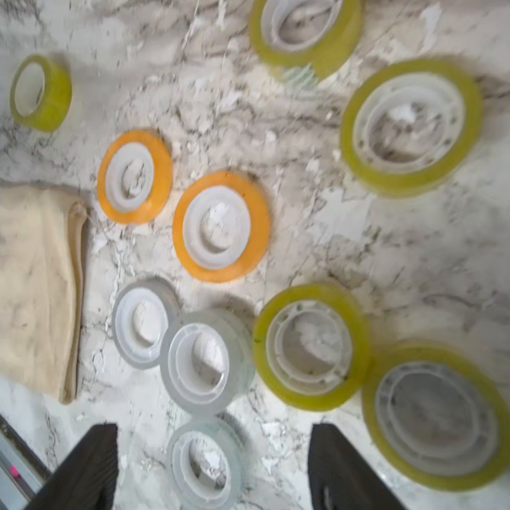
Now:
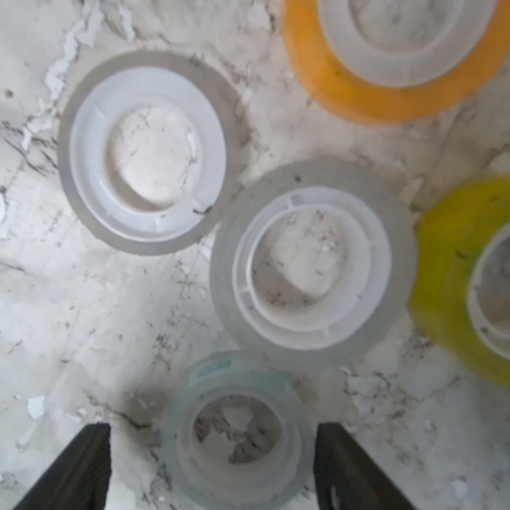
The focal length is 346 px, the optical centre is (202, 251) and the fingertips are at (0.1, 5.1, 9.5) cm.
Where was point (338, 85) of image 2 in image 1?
[202, 272]
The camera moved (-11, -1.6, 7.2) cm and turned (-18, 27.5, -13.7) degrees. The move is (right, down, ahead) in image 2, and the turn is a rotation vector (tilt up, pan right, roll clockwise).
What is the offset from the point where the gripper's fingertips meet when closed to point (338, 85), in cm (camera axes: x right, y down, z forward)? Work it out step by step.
Same point in image 1: (202, 272)
Lens distortion: small
Without the rotation = (202, 272) rotated by (18, -27.5, 13.7) degrees = (27, 132)
Parallax in x = 27 - 338 = -311 px
Pixels from centre = 27 - 202 = -175 px
Depth = (focal length × move right - pixels from centre × move ahead) / parallax = (346 × (-11) - (-175) × 7.2) / (-311) = (-3806 - (-1260)) / (-311) = -2546 / (-311) = 8.2 cm
Right of the camera ≈ 3.2 cm
Down from the camera ≈ -3.7 cm
Offset = (right, down, depth) - fingertips = (3.2, -3.7, 8.2) - (0.1, 5.1, 9.5) = (3.1, -8.8, -1.3) cm
Between the fingers? no
